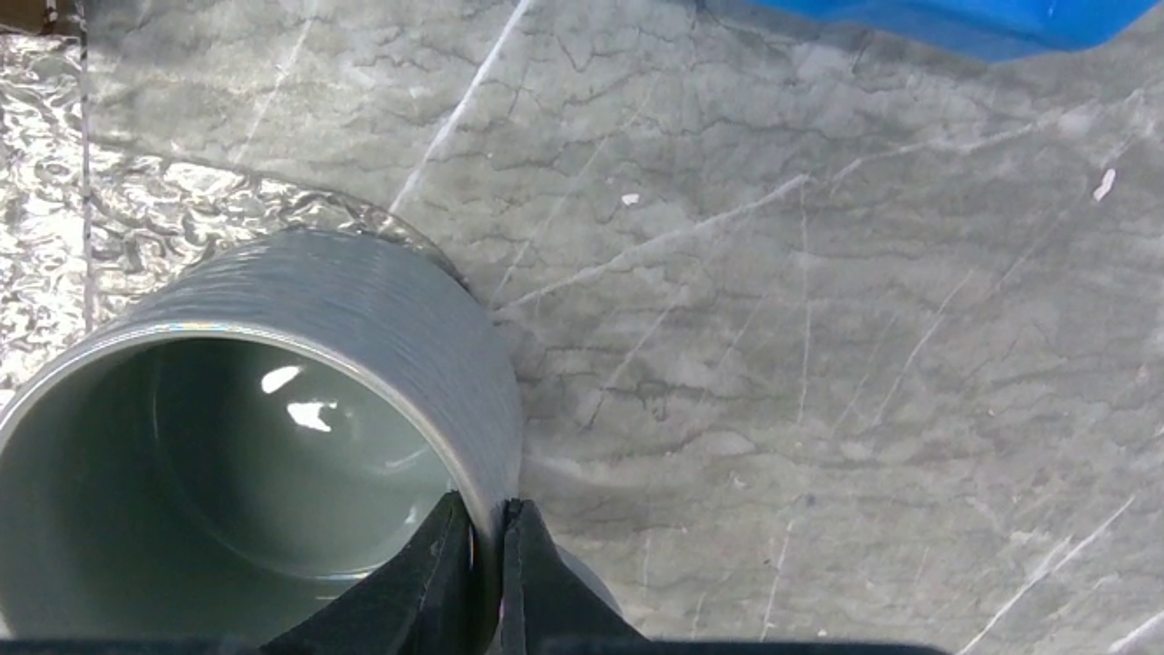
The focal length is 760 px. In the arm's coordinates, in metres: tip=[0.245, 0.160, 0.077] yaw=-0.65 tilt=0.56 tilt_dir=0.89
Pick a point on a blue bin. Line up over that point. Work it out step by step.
Blue bin: at (985, 39)
Spot straight below the gripper: (495, 407)
Gap right in the image ≈ 0.101 m
Gap up in the image ≈ 0.089 m
Image right, in the arm's axes = (cos(yaw), sin(yaw)) = (cos(-0.65), sin(-0.65)) = (0.796, -0.605)
Image up, in the arm's axes = (-sin(yaw), cos(yaw)) = (0.605, 0.796)
Move = gap right * image right + gap up * image up = 0.101 * (0.796, -0.605) + 0.089 * (0.605, 0.796) = (0.134, 0.010) m
Target = tip + move = (0.245, 0.160) + (0.134, 0.010) = (0.379, 0.170) m
Distance to move = sqrt(0.134^2 + 0.010^2) = 0.134 m
Already lined up (within 0.02 m)? 0.134 >= 0.02, so no
